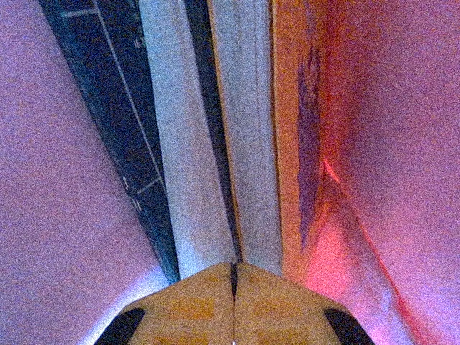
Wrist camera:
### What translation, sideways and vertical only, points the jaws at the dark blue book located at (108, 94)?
Left by 3.4 cm, up by 5.8 cm.

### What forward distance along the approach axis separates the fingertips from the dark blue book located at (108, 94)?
About 0.9 cm.

